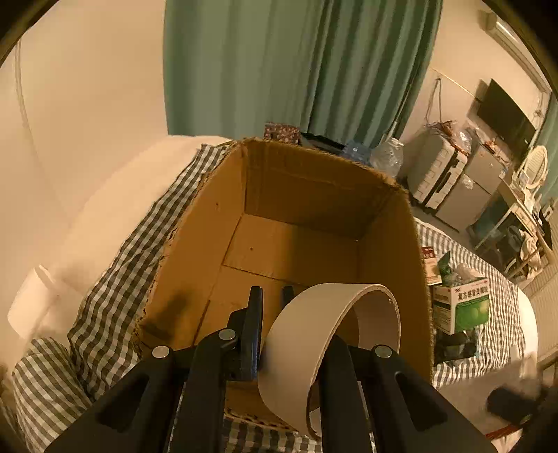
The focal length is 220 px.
Hey, which is nearer the camera, the surface at (114, 176) or the surface at (379, 144)?
I'd say the surface at (114, 176).

Tell me if the surface at (399, 140) is farther away than the surface at (195, 222). Yes or no?
yes

which one closer to camera, the surface at (220, 113) or the surface at (413, 155)?
It's the surface at (220, 113).

Depth reading at the surface at (326, 174)? Answer in centimetres.
Estimated at 26.2 centimetres.

